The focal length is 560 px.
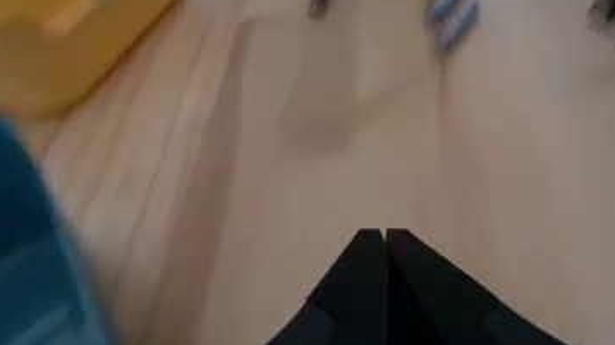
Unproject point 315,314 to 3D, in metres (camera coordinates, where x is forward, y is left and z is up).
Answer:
(0.070, -0.001, -0.018)

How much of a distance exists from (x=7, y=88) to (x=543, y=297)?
0.35 metres

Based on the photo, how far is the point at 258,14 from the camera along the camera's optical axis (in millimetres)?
414

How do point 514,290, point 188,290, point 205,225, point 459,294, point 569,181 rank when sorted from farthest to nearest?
point 205,225 > point 188,290 > point 569,181 > point 514,290 > point 459,294

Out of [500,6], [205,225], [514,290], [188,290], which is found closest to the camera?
[514,290]

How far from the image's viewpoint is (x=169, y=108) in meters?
0.36

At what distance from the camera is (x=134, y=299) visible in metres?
0.27

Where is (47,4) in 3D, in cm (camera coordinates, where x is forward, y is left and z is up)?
(51.6, 24.0, 15.6)

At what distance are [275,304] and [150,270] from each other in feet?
0.24

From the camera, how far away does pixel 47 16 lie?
514mm

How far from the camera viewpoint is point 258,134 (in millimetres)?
320

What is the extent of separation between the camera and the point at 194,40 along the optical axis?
416 millimetres

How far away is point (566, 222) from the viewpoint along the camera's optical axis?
0.23m

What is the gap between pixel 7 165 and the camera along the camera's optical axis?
0.897 ft

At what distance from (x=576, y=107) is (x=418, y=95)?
0.08m

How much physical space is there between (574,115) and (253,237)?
0.542 ft

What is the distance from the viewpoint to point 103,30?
1.338 feet

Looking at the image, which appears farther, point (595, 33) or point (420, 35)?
point (420, 35)

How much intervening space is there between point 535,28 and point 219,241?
214 millimetres

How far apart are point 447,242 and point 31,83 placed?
0.29 metres

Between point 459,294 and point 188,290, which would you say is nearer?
point 459,294

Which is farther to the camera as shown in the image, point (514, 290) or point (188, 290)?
point (188, 290)

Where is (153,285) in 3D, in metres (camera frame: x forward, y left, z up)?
(0.267, 0.072, -0.054)
